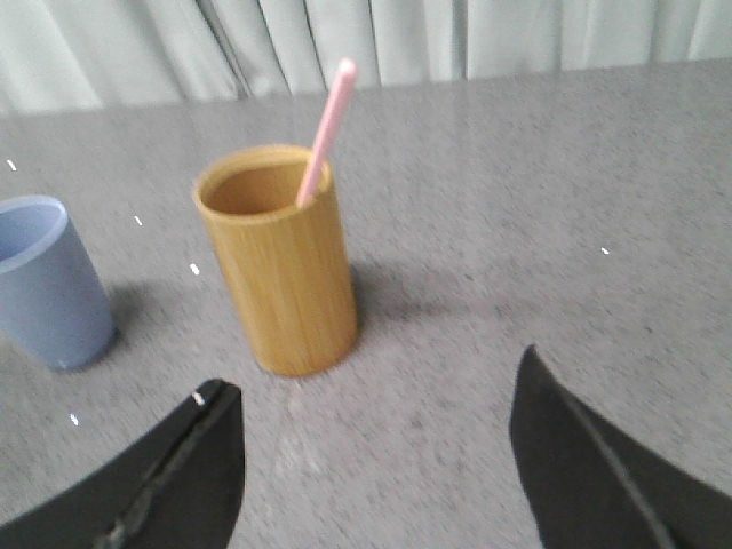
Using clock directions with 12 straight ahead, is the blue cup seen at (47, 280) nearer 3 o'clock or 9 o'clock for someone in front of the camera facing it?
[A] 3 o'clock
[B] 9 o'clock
[A]
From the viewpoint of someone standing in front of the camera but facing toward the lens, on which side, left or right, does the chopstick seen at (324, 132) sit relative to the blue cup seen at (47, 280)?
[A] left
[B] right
[A]
